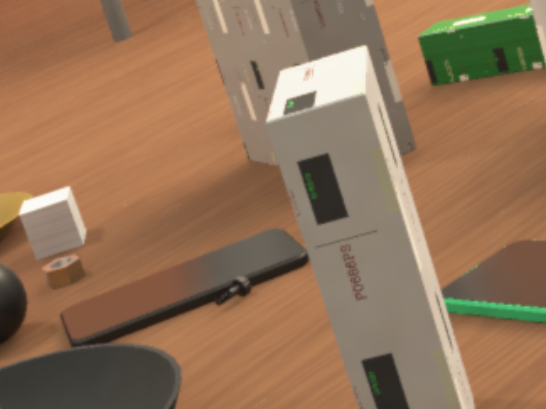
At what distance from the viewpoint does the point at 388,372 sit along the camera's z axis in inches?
21.98

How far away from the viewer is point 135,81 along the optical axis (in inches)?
67.03

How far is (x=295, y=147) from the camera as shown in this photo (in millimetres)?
533

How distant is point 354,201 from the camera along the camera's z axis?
0.538 meters

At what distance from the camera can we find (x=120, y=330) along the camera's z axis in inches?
34.19

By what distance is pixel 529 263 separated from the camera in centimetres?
76.1

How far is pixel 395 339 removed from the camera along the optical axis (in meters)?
0.554

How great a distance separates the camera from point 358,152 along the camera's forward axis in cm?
53.2

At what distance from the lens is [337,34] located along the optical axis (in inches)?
40.11
